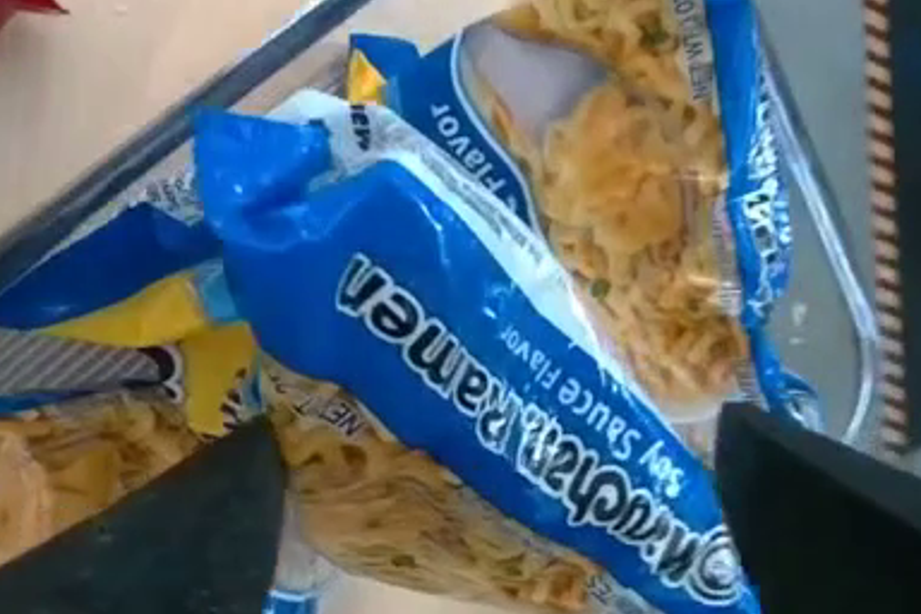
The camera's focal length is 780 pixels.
what depth is the blue packet at (x=497, y=480) at
In mm, please. Digits only. 96
